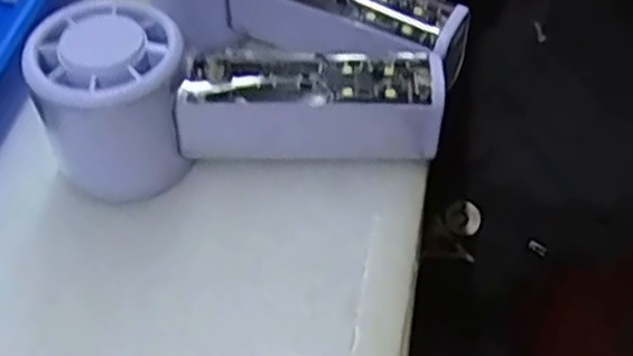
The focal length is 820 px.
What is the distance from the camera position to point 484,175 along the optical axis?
1.714 feet

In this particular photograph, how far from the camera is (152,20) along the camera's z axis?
0.310 m

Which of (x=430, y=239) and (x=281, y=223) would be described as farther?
(x=430, y=239)

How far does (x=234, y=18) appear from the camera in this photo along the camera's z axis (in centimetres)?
36.6

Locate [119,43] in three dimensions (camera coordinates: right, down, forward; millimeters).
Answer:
(-73, -50, 304)

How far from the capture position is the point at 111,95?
28.8 centimetres

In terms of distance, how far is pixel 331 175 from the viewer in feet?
1.058

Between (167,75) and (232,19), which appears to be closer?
(167,75)

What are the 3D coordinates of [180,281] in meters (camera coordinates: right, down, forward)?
(-0.050, 0.038, 0.300)

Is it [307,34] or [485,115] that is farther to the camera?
[485,115]

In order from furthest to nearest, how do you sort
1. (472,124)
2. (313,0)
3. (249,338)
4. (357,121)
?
(472,124) > (313,0) > (357,121) > (249,338)

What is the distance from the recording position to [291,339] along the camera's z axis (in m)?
0.279

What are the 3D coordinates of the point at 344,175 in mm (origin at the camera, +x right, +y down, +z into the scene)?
(11, -1, 322)

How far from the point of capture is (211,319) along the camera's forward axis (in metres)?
0.289

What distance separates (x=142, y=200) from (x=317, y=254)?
74 mm

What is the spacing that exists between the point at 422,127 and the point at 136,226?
117 mm

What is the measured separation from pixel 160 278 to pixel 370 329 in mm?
81

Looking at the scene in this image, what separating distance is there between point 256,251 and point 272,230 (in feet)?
0.037

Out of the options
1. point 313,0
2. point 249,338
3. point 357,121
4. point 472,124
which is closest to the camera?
point 249,338

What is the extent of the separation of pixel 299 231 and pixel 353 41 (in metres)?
0.086

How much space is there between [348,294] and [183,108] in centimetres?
9.4

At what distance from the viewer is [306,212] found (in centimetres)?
31.4

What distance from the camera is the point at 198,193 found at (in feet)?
1.061
